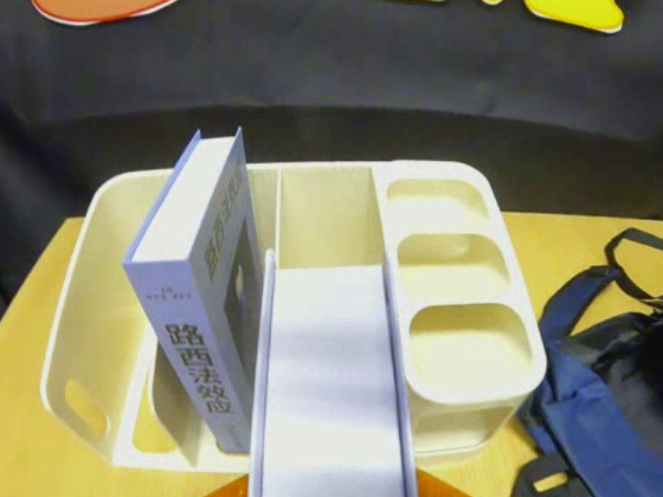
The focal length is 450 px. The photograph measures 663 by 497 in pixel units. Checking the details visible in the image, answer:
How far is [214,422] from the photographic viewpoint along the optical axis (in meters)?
0.272

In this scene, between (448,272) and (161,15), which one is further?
(161,15)

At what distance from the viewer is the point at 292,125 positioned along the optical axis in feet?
1.761

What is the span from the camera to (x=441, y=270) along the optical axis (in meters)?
0.327

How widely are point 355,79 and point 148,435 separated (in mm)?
489

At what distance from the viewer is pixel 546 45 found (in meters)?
0.463

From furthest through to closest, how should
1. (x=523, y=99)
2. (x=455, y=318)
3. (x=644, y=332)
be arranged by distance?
(x=523, y=99) → (x=644, y=332) → (x=455, y=318)

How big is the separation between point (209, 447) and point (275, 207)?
239 mm

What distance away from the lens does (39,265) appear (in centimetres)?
53.9

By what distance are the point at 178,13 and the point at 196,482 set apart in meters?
0.559

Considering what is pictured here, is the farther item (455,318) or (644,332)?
(644,332)

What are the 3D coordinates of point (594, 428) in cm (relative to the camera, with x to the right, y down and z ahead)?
(24.9, 18.6, 32.8)

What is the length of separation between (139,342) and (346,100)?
1.287ft

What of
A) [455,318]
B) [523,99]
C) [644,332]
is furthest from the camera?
[523,99]

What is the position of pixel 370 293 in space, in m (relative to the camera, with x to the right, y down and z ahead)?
(0.014, 0.018, 0.154)

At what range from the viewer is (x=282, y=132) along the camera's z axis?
54.2 cm

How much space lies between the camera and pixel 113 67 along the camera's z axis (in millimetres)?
472

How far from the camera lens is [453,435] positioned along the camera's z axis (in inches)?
12.48

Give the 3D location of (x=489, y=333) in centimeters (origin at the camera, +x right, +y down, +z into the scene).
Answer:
(11.3, 6.8, 29.4)

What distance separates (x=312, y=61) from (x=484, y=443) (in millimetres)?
492

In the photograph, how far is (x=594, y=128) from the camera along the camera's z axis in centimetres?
54.1

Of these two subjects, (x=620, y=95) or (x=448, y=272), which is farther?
(x=620, y=95)

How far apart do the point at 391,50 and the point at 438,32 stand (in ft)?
0.208
